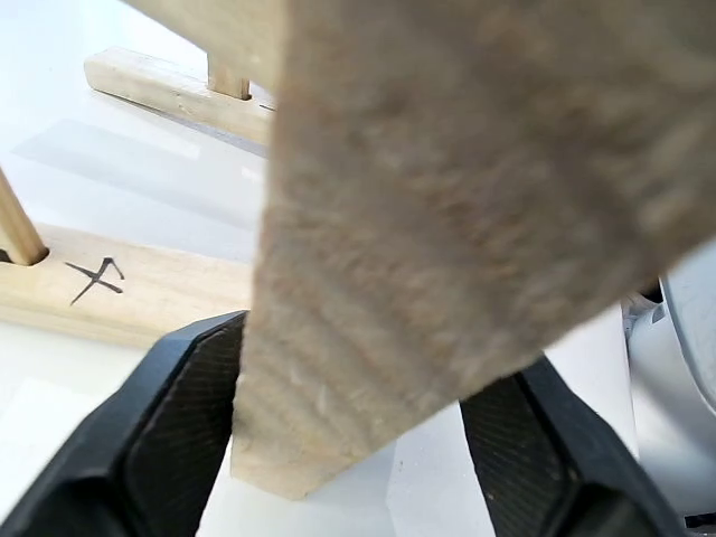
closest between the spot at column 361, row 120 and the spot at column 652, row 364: the spot at column 361, row 120
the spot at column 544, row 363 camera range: 0.07m
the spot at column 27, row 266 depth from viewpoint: 0.12m
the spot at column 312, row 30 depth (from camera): 0.04m
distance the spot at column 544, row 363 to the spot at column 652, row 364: 0.17m
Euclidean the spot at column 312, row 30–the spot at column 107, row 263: 0.13m
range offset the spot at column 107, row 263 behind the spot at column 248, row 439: 0.05m
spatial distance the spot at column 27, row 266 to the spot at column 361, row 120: 0.14m
